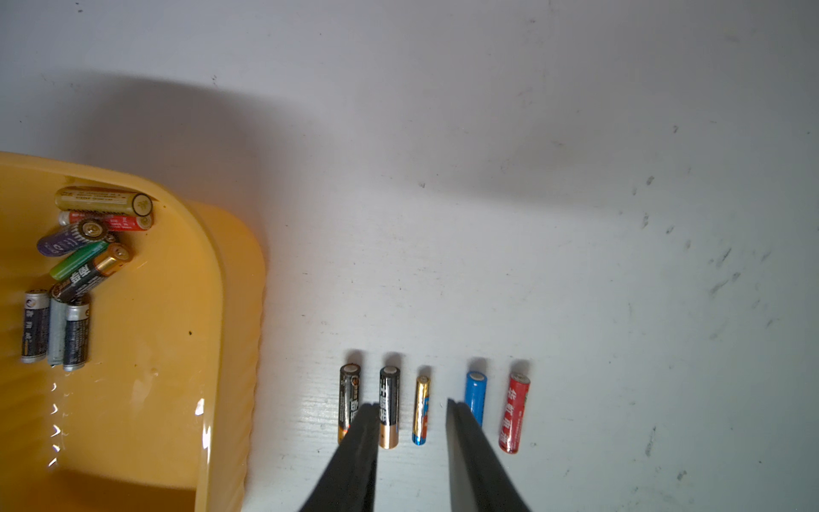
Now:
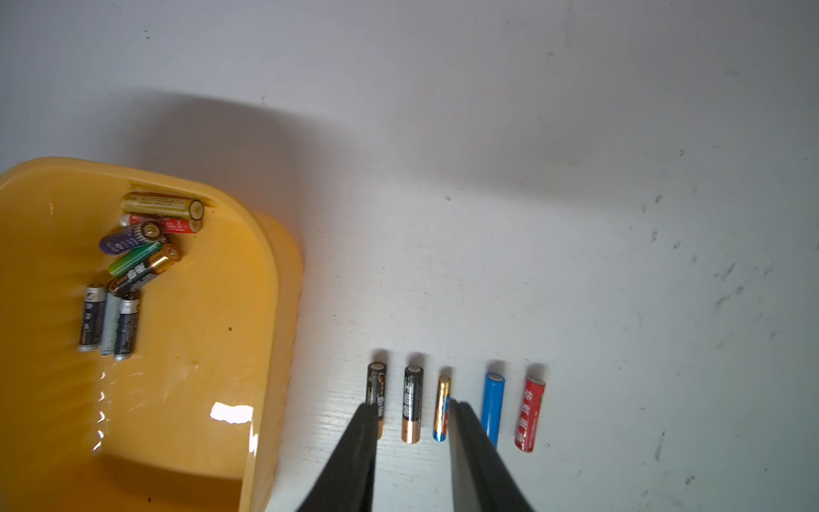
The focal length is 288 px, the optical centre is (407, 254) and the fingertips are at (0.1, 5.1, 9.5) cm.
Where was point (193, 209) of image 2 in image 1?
[137, 204]
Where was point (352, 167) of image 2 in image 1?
[316, 154]
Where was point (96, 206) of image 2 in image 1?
[29, 203]
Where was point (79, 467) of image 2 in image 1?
[35, 484]
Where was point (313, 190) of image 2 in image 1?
[274, 181]
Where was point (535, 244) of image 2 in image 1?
[518, 233]
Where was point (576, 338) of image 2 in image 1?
[563, 332]
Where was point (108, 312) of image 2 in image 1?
[53, 319]
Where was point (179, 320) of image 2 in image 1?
[134, 325]
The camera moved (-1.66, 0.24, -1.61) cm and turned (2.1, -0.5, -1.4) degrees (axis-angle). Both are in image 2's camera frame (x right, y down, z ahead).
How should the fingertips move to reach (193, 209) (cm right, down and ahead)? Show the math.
In image 1: (137, 204)
Lens distortion: small
With the camera's turn undone = (137, 204) rotated by (-2.1, 0.5, 1.4) degrees = (144, 209)
Shift in x = 144 - 193 = -49 px
Pixels from centre = 144 - 407 = -263 px
Depth = (focal length · move right - pixels from centre · move ahead) / shift = (288 · (-1.66) - (-263) · (-1.61)) / (-49) = (-478.08 - 423.43) / (-49) = -901.51 / (-49) = 18.4 cm
Right of the camera ≈ -13.8 cm
Down from the camera ≈ -2.7 cm
Offset = (right, down, depth) - fingertips = (-13.8, -2.7, 18.4) - (0.1, 5.1, 9.5) = (-13.9, -7.8, 8.9) cm
Between the fingers? no
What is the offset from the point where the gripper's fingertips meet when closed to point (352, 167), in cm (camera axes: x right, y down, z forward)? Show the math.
In image 1: (316, 154)
Lens distortion: small
With the camera's turn undone = (316, 154) rotated by (-2.1, 0.5, 1.4) degrees = (322, 164)
Shift in x = 322 - 352 = -30 px
Pixels from centre = 322 - 407 = -85 px
Depth = (focal length · move right - pixels from centre · move ahead) / shift = (288 · (-1.66) - (-85) · (-1.61)) / (-30) = (-478.08 - 136.85) / (-30) = -614.93 / (-30) = 20.5 cm
Right of the camera ≈ -4.0 cm
Down from the camera ≈ -5.8 cm
Offset = (right, down, depth) - fingertips = (-4.0, -5.8, 20.5) - (0.1, 5.1, 9.5) = (-4.1, -10.9, 11.0) cm
Between the fingers? no
